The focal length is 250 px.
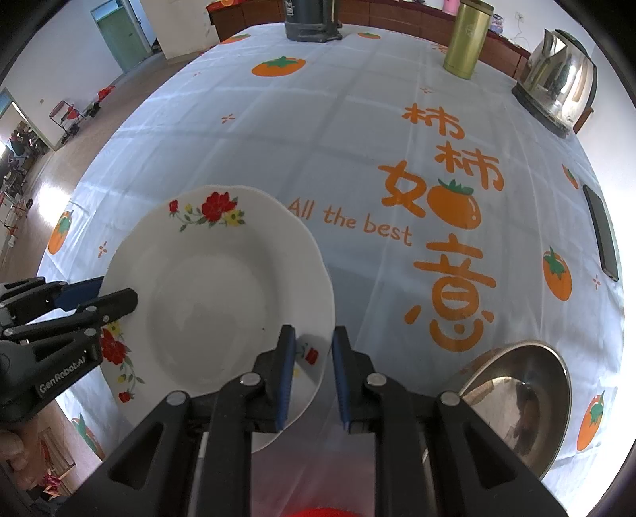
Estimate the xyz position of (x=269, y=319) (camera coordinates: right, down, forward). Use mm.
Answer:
(-26, 30, 148)

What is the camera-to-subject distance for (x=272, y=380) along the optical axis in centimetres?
7.8

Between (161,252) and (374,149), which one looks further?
(374,149)

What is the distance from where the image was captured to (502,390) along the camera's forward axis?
12.6 centimetres

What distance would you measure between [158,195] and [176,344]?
6.57 inches

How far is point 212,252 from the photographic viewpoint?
0.546 ft

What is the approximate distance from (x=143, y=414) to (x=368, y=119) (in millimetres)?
338

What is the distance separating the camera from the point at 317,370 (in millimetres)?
114

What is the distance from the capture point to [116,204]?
0.740ft

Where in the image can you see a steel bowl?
[521, 402]

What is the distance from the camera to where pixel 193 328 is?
0.508 feet

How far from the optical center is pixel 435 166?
203 millimetres

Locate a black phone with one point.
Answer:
[601, 235]

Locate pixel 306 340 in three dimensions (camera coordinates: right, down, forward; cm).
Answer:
(-0.2, 3.6, 12.5)

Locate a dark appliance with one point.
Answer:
[314, 21]

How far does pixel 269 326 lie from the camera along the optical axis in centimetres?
14.7

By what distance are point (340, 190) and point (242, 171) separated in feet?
0.321

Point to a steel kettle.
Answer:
(561, 74)

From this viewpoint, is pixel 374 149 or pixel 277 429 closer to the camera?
pixel 277 429

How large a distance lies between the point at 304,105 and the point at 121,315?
0.941 feet

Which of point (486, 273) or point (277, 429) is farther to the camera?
point (486, 273)

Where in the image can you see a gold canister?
[466, 39]
